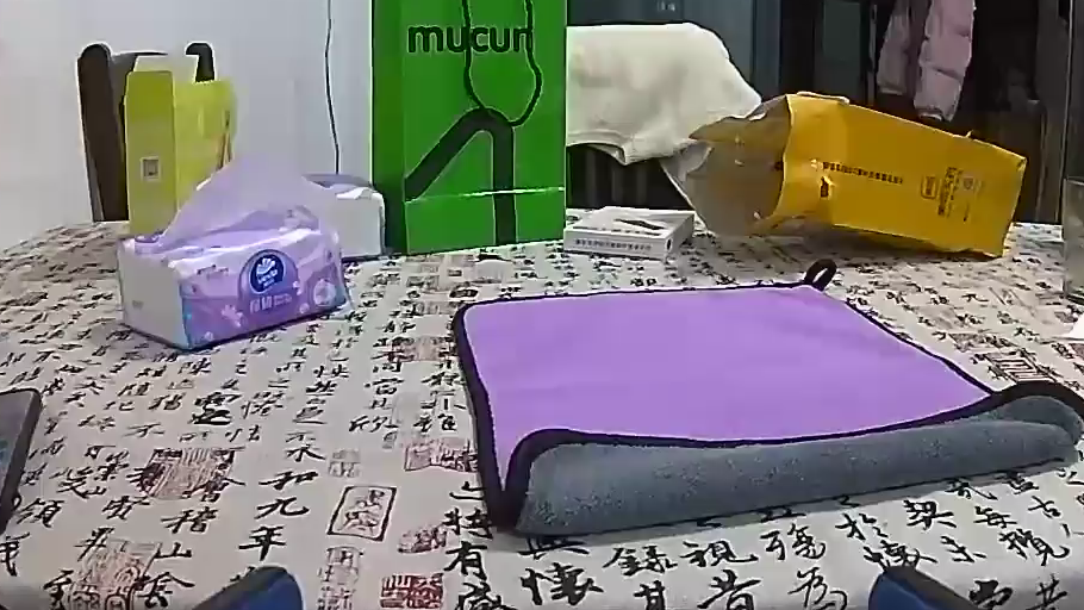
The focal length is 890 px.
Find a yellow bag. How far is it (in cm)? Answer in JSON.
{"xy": [807, 155], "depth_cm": 72.9}
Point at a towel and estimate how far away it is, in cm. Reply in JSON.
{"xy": [641, 86], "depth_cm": 170.7}
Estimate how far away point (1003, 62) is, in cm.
368.9
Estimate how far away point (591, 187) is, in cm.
177.9
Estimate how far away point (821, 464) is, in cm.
37.2
